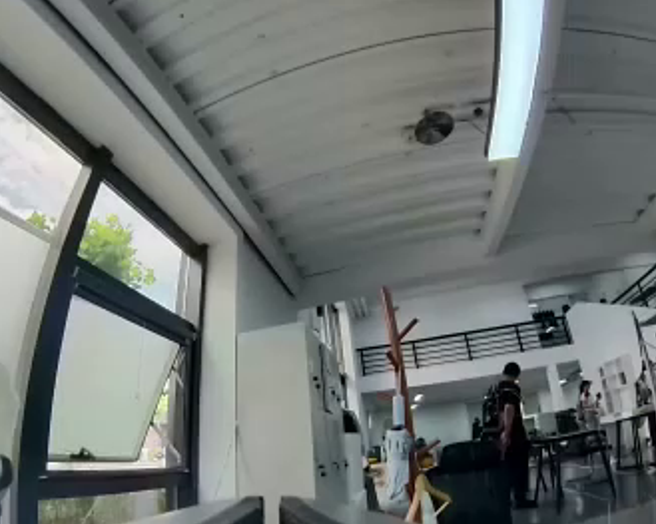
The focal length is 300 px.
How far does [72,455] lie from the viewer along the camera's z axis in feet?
2.910

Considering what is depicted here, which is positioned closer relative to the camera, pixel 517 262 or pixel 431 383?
pixel 517 262

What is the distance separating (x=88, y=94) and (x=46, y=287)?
2.961 ft

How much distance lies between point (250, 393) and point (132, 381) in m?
0.674

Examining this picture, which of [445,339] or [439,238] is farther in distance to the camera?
[445,339]

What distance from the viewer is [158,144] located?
1.402 meters

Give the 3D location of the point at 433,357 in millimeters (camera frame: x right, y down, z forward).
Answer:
(2684, 2252, 7181)

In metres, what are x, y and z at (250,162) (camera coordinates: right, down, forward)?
(-0.492, -0.675, 1.993)

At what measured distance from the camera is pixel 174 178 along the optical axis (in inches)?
62.72

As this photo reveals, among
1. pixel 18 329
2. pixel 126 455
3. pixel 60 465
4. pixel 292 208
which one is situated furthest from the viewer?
pixel 292 208

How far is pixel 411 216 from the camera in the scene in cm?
263.5

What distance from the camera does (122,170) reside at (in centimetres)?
146.2

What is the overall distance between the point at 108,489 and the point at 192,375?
81.7 cm

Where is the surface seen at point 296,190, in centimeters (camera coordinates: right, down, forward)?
(-22.3, -52.9, 225.6)

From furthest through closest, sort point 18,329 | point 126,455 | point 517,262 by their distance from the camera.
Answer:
point 517,262 > point 126,455 > point 18,329

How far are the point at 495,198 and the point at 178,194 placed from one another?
2279 mm

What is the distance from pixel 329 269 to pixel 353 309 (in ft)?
16.019

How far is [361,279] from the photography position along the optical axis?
3.061m

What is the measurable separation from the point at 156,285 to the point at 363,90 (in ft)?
5.351

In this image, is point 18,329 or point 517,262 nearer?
point 18,329

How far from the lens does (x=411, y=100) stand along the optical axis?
176.2 centimetres

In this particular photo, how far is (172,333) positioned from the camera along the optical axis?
1513mm

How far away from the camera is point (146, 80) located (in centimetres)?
123.3
